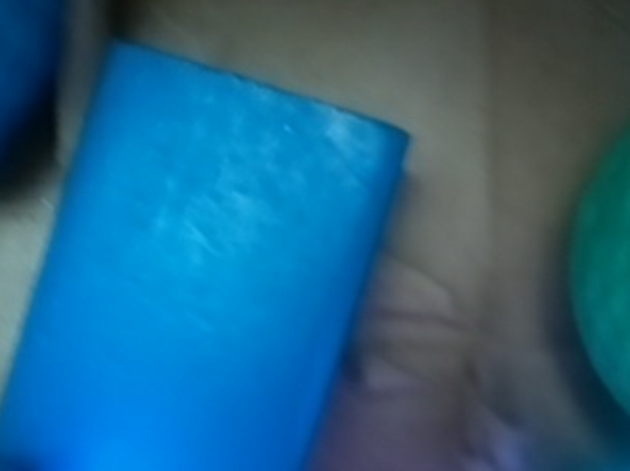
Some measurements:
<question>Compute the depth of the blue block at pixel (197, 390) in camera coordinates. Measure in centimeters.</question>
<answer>8.7 cm</answer>
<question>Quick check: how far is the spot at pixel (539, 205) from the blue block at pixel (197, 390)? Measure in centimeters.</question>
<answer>6.2 cm</answer>
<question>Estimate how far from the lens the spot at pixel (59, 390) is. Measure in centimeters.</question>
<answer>8.8 cm</answer>
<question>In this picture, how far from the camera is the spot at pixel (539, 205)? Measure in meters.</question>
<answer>0.111 m</answer>
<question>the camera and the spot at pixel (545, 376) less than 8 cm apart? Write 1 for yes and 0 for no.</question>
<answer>0</answer>
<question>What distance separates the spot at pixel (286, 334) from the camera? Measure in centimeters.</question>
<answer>8.7 cm</answer>
